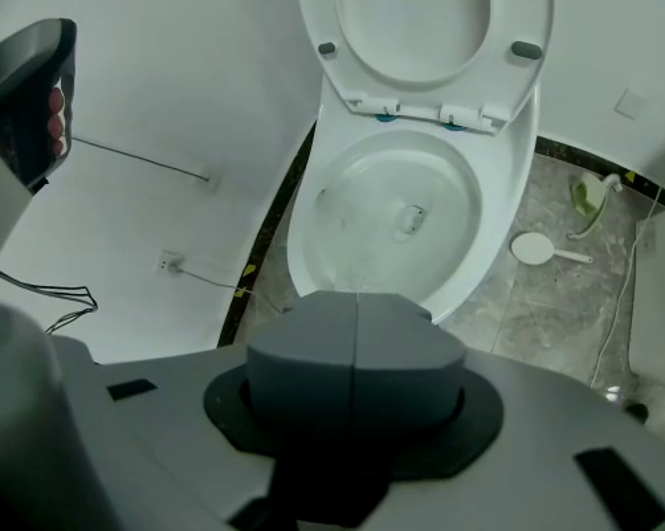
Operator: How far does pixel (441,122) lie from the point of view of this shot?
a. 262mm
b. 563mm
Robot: a. 262mm
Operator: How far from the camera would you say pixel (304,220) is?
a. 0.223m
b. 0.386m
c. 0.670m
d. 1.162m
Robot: b. 0.386m
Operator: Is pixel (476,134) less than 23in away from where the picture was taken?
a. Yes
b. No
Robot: a. Yes
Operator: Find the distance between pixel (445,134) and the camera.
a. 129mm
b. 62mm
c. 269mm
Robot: c. 269mm
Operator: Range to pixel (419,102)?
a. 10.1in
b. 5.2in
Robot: a. 10.1in
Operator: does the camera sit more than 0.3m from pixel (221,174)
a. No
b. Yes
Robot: b. Yes
